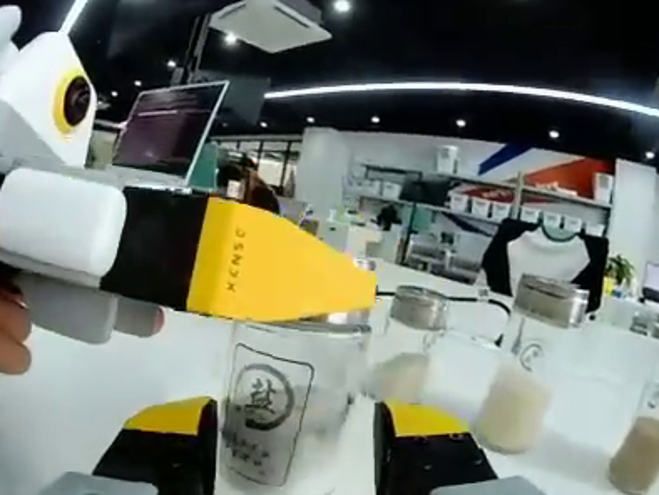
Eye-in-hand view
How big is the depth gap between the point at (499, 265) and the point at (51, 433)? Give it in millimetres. 1018 mm
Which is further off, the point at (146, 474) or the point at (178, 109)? the point at (178, 109)
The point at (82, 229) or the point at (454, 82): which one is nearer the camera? the point at (82, 229)
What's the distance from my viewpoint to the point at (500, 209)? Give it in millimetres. 4655 mm
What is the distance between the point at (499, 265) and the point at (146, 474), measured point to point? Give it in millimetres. 1255 mm
